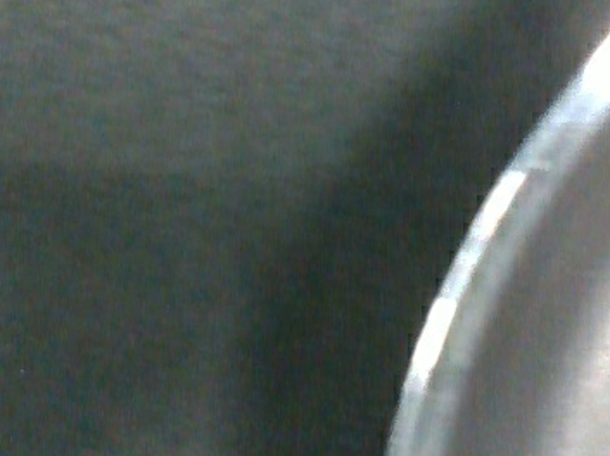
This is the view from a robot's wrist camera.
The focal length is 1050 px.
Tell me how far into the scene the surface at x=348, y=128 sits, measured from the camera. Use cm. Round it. 17cm
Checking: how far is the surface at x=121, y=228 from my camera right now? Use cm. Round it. 17cm
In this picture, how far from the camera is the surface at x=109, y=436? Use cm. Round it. 18cm
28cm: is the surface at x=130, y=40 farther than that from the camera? no
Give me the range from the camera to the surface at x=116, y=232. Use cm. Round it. 17cm
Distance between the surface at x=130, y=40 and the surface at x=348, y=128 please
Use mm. 39mm
